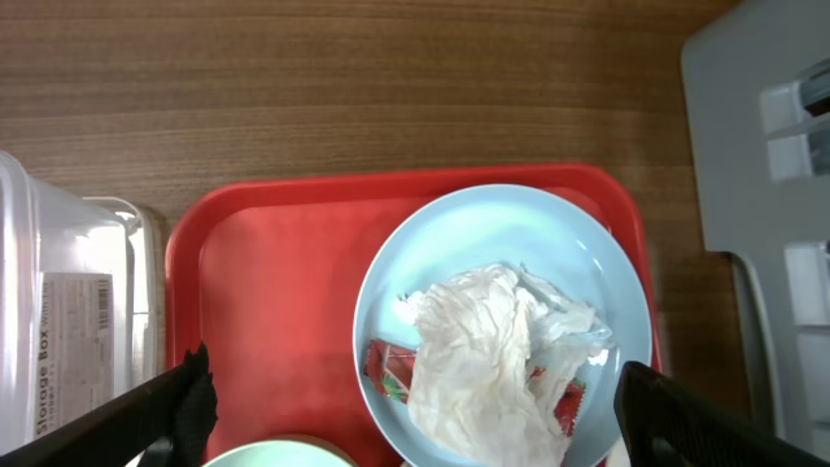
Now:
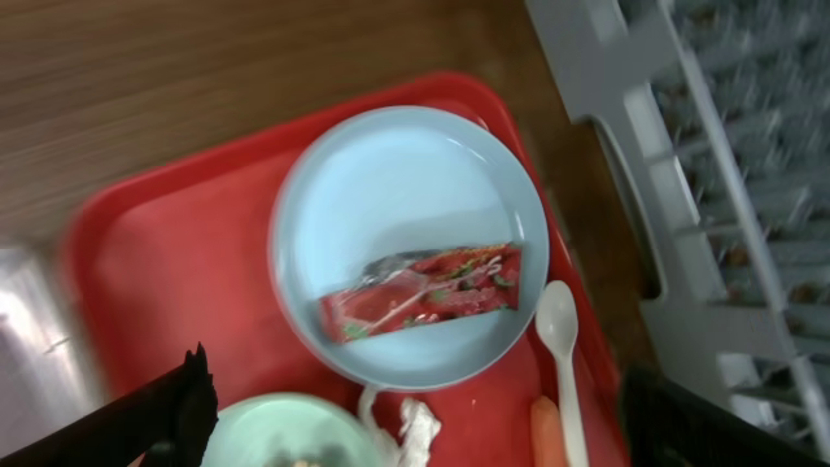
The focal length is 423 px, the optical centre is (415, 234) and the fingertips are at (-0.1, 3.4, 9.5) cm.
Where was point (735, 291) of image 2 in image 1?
out of view
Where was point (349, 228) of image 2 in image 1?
[433, 289]
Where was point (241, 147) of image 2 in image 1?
[360, 182]
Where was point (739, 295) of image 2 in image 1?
out of view
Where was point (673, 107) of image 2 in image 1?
out of view
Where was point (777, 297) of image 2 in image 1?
out of view
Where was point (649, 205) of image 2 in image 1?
[785, 376]
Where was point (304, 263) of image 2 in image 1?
[379, 309]
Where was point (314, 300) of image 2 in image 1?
[369, 343]
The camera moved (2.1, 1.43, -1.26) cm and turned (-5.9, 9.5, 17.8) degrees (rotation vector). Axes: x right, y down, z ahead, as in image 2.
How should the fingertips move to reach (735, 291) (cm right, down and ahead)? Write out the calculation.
Same point in image 1: out of view, so can't triangulate
Estimated depth ≈ 26.5 cm
Right of the camera ≈ 20.4 cm
Down from the camera ≈ 3.6 cm
Offset = (right, down, depth) - fingertips = (20.4, 3.6, 26.5) - (-0.1, 3.4, 9.5) = (20.5, 0.2, 17.0) cm
Between the fingers? no
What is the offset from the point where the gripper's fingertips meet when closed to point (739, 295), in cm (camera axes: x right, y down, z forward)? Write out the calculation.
Same point in image 1: out of view, so can't triangulate
Estimated depth ≈ 26.3 cm
Right of the camera ≈ 20.5 cm
Down from the camera ≈ 3.8 cm
Offset = (right, down, depth) - fingertips = (20.5, 3.8, 26.3) - (-0.1, 3.4, 9.5) = (20.6, 0.4, 16.8) cm
Between the fingers? no
